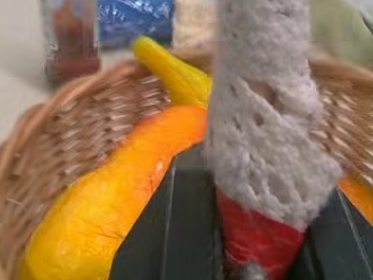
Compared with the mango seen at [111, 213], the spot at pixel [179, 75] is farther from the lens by 6.7 cm.
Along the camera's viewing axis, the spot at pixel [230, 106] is 6.3 cm out.
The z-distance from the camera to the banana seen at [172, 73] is 23.7 cm.
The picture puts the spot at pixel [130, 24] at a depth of 48.7 cm.
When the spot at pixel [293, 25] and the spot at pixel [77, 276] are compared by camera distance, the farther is the spot at pixel [77, 276].
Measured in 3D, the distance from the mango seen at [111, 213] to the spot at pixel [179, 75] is 9.4 cm.
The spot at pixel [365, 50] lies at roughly 45.0 cm from the camera.
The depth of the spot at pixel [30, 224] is 19.4 cm.
